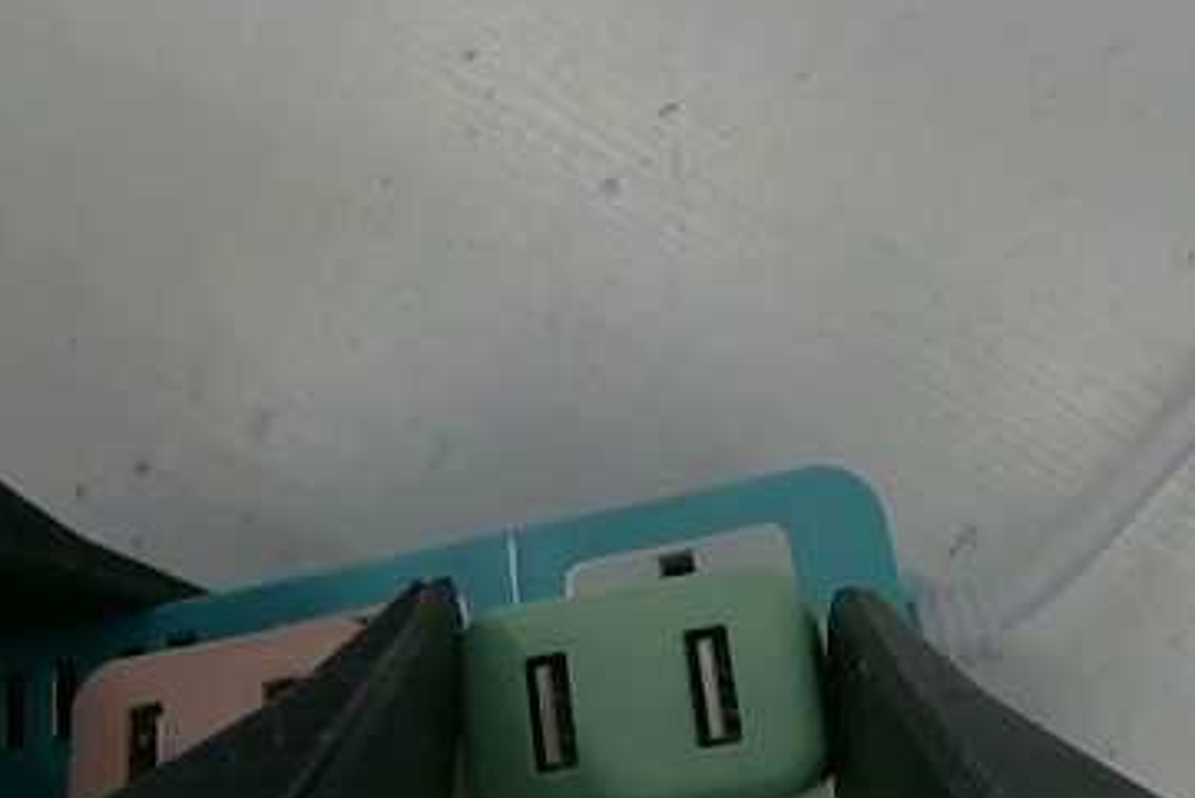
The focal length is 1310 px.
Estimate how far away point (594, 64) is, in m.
0.261
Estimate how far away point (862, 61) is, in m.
0.249
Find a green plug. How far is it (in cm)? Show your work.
Position in the image: (637, 706)
Endpoints: (465, 734), (820, 672)
Apparent span = sqrt((820 - 465)^2 + (734 - 672)^2) = 360 px
Physical span: about 3.8 cm
Distance = focal length * physical span / apparent span = 1310 * 3.8 / 360 = 13.8 cm
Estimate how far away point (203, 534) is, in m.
0.273
